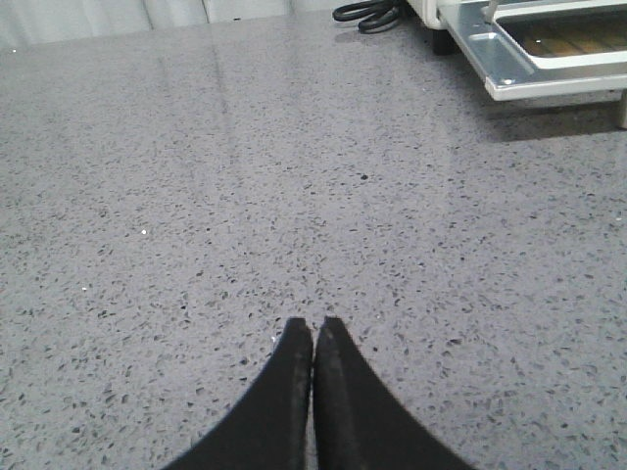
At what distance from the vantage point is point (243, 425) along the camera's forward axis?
71mm

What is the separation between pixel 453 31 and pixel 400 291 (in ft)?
0.733

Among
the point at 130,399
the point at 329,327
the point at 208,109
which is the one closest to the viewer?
the point at 329,327

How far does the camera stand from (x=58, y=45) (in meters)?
0.597

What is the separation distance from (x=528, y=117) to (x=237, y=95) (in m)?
0.215

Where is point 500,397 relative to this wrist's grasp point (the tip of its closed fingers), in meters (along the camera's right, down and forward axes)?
(0.057, 0.022, 0.031)

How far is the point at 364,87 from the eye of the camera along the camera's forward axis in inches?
14.53

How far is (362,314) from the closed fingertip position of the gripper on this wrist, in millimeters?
66

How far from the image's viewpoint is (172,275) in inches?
8.35

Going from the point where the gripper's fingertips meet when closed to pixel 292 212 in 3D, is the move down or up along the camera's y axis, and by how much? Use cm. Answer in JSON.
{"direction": "up", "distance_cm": 3.4}

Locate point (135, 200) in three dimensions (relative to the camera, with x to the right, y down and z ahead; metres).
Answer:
(-0.099, -0.009, 0.269)

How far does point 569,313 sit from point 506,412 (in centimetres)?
4.8

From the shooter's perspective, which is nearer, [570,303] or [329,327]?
[329,327]

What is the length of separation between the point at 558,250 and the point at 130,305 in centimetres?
17.5

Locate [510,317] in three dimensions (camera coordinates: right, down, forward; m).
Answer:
(0.069, 0.036, 0.171)

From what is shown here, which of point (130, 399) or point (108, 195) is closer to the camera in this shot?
point (130, 399)

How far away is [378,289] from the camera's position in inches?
7.48

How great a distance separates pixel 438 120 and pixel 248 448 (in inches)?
10.75

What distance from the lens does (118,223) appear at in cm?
25.1

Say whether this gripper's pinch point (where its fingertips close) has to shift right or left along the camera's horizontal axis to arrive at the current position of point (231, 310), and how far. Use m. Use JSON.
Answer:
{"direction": "left", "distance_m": 0.032}

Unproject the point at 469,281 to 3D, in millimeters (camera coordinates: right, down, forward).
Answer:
(60, 26, 188)

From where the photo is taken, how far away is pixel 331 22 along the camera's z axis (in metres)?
0.543

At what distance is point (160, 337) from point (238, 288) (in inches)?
1.39

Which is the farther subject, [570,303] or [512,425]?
[570,303]

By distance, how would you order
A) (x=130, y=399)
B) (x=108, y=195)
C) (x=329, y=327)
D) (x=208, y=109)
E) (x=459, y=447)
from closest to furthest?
(x=329, y=327) < (x=459, y=447) < (x=130, y=399) < (x=108, y=195) < (x=208, y=109)

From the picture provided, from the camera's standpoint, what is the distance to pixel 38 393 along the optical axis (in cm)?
16.9

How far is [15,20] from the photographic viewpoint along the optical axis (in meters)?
0.576
